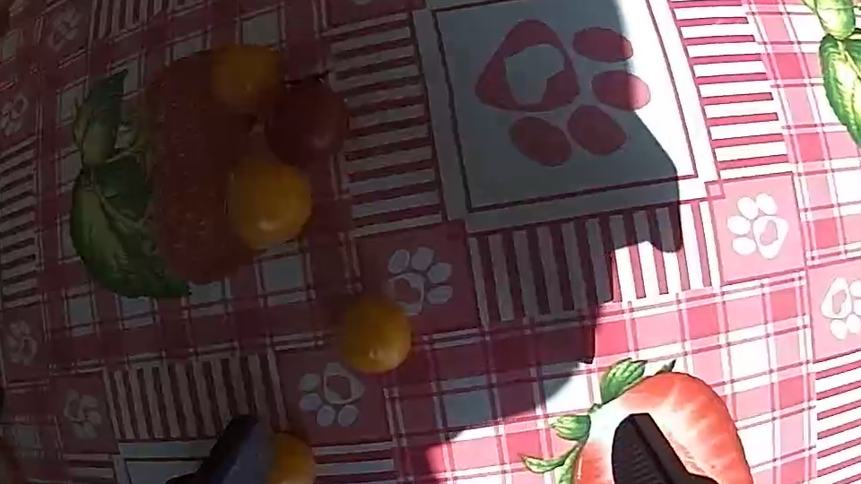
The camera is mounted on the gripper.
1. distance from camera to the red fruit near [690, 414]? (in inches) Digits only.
5
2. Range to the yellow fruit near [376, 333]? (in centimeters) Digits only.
13
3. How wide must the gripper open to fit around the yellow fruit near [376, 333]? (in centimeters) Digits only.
2
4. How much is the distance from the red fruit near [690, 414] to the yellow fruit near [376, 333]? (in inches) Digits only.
3
